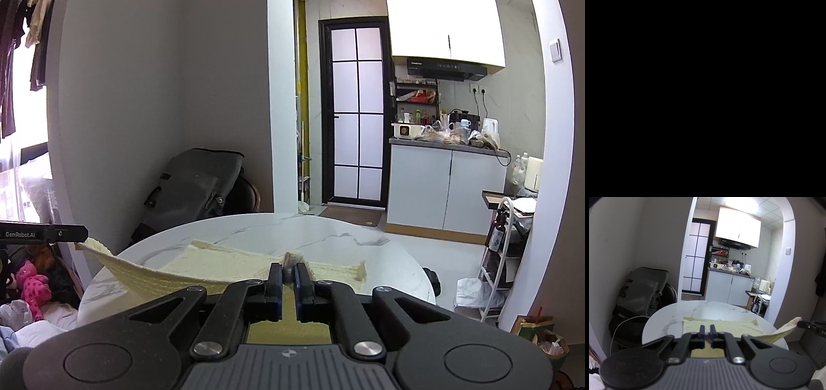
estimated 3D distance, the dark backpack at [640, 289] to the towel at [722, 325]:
0.619m
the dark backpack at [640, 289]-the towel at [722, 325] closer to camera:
The towel
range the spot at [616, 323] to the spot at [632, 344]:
0.188m
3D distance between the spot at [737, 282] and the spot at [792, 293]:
1.259m
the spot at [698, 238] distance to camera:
2.288m
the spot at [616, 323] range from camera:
0.551m
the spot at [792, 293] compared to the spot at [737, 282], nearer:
The spot at [792, 293]
